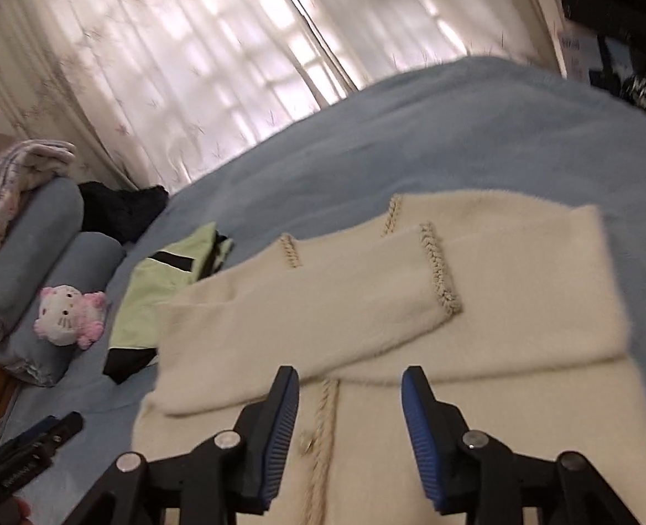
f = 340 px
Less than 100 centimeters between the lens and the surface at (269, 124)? no
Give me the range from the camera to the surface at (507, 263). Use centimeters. about 29.6 centimeters
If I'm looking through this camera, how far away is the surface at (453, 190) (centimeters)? about 43.8 centimeters
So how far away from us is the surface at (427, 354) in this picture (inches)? about 10.7 inches
